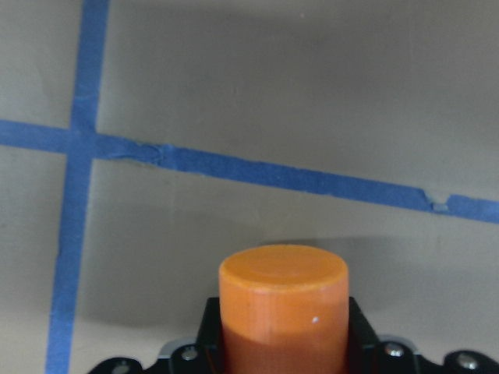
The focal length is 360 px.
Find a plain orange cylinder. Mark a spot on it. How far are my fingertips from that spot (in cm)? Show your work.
Where the fingertips would meet: at (279, 317), depth ≈ 16.0 cm
Plain orange cylinder: at (284, 292), depth ≈ 11.8 cm
Ahead = object depth - fingertip depth = 11.8 - 16.0 = -4.2 cm
Right of the fingertips ≈ -0.1 cm
Down from the fingertips ≈ -2.4 cm
Total distance = √(ahead² + right² + down²) = √((-4.2)² + (-0.1)² + (-2.4)²) = 4.8 cm
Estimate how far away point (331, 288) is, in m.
0.123
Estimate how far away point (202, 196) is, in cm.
15.7
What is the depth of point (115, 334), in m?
0.162
